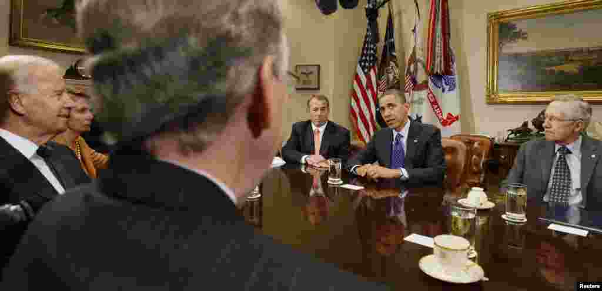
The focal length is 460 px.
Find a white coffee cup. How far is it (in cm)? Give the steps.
Location: (452, 252)
Edge pixels: (439, 235), (464, 269)
Apparent span = √((464 - 439)² + (269 - 235)²) = 42 px
True span ≈ 9.4 cm
Depth = focal length × true span / apparent span = 460 × 9.4 / 42 = 103.0 cm
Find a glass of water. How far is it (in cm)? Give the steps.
Location: (464, 224)
Edge pixels: (457, 202), (474, 257)
Apparent span = √((474 - 457)² + (257 - 202)²) = 58 px
True span ≈ 15.2 cm
Depth = focal length × true span / apparent span = 460 × 15.2 / 58 = 120.6 cm
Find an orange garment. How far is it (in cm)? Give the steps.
Location: (86, 155)
Edge pixels: (59, 135), (105, 168)
Apparent span = √((105 - 59)² + (168 - 135)²) = 57 px
True span ≈ 26.0 cm
Depth = focal length × true span / apparent span = 460 × 26.0 / 57 = 209.8 cm
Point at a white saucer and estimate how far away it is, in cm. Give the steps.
Location: (442, 275)
Edge pixels: (418, 264), (482, 277)
Apparent span = √((482 - 418)² + (277 - 264)²) = 65 px
True span ≈ 14.4 cm
Depth = focal length × true span / apparent span = 460 × 14.4 / 65 = 101.9 cm
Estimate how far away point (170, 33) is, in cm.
54.5
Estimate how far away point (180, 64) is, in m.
0.552
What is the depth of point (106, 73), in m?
0.573
